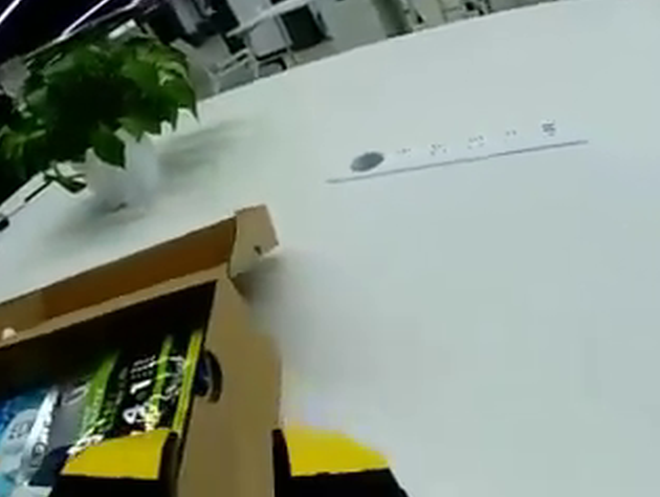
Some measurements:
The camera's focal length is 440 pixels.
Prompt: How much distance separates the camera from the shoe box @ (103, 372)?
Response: 27.4 cm.

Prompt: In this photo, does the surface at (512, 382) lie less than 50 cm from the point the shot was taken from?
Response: Yep.

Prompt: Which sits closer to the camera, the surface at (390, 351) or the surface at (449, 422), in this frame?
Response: The surface at (449, 422).

